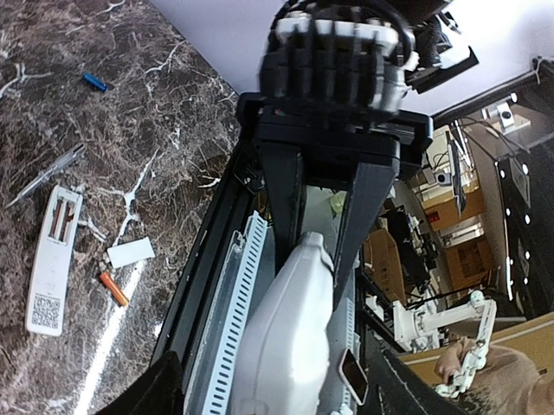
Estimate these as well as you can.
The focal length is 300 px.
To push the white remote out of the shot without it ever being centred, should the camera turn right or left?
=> right
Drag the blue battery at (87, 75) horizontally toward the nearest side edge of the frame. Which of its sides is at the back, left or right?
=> right
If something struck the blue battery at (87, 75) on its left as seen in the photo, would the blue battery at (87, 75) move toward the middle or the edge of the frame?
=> the middle
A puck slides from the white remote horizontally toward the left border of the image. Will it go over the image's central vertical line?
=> no
